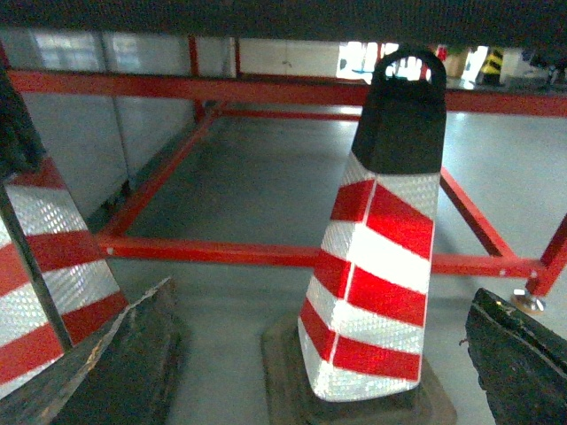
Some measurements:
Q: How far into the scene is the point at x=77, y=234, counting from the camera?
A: Estimated at 557 millimeters.
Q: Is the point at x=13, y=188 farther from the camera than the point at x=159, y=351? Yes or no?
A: Yes.
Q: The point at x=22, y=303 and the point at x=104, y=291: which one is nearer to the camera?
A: The point at x=22, y=303 is nearer the lens.
